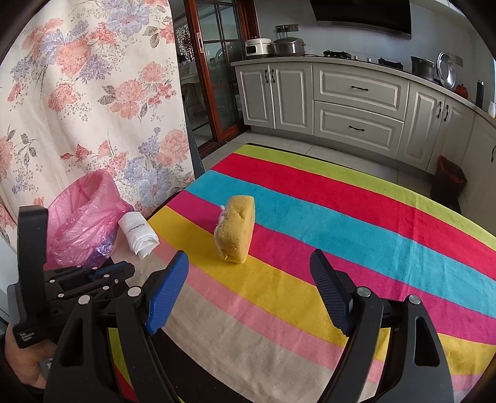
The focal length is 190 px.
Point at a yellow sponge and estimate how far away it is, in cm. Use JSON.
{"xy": [233, 232], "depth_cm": 17.7}
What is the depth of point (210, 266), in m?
0.21
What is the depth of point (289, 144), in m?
1.67
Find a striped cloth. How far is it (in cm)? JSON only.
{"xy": [254, 322], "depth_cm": 15.6}
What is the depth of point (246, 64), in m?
1.40
